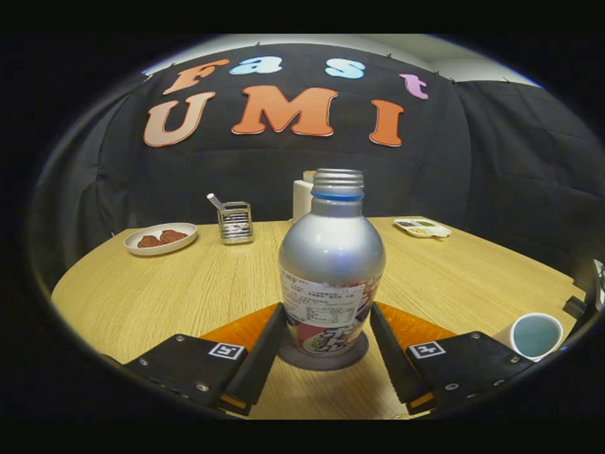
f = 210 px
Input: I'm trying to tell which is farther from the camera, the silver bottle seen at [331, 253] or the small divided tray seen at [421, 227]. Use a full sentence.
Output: Of the silver bottle seen at [331, 253] and the small divided tray seen at [421, 227], the camera is farther from the small divided tray.
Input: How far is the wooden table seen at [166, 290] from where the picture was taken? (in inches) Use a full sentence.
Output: Relative to the camera, the wooden table seen at [166, 290] sits at a depth of 9.4 in.
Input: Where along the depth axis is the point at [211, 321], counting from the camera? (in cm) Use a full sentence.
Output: The camera is separated from the point at [211, 321] by 19.5 cm.
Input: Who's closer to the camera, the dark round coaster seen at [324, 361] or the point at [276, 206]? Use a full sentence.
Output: Comparing the dark round coaster seen at [324, 361] with the point at [276, 206], the nearer to the camera is the dark round coaster seen at [324, 361].
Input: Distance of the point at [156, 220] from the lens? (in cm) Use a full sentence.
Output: The point at [156, 220] sits 61.0 cm from the camera.
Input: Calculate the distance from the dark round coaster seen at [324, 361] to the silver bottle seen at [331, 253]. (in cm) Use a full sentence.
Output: In the real scene, the dark round coaster seen at [324, 361] and the silver bottle seen at [331, 253] are separated by 11.4 cm, point to point.
